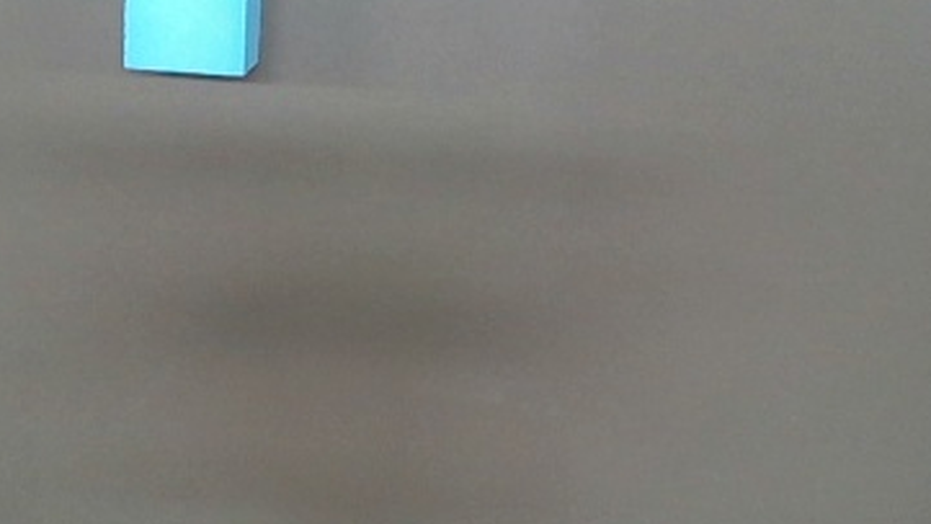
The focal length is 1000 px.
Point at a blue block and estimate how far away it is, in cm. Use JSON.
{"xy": [192, 1], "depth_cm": 49.6}
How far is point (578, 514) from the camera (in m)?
0.638
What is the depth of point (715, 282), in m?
0.597
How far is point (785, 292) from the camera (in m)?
0.599
